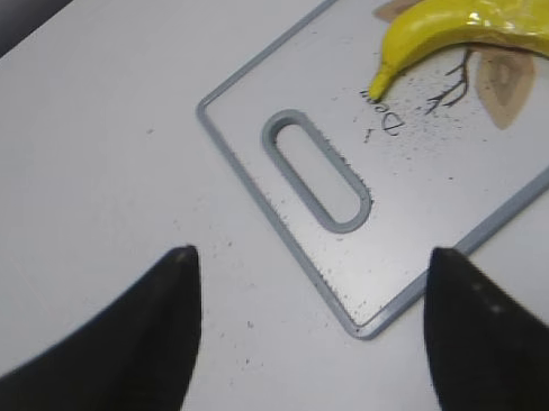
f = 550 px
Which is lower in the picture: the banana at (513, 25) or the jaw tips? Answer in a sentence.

The jaw tips are lower in the picture.

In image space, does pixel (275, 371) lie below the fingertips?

Yes.

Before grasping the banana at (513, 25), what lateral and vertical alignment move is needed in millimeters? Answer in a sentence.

The sideways and vertical offset from the gripper's axis to the banana at (513, 25) is 136 mm right and 17 mm up.

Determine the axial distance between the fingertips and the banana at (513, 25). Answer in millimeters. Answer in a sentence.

The forward distance from the fingertips along the gripper's pointing direction to the banana at (513, 25) is 271 mm.

